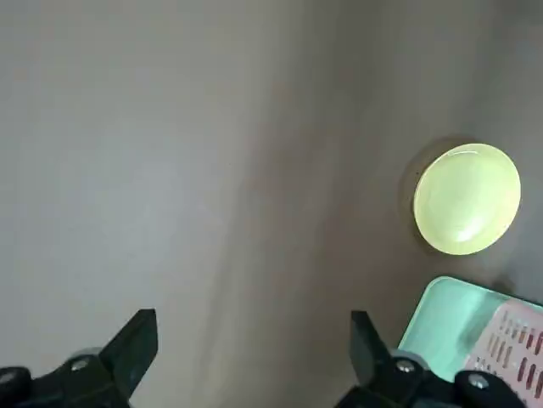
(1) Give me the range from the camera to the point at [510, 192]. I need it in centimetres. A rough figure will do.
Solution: 55 centimetres
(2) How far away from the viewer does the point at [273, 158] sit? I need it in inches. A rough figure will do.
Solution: 20 inches
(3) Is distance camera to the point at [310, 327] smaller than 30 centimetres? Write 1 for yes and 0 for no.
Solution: 0
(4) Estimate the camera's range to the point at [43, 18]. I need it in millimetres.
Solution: 433 millimetres
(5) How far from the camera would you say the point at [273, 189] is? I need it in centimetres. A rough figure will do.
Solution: 52 centimetres
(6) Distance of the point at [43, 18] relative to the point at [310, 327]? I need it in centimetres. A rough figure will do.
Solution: 61 centimetres
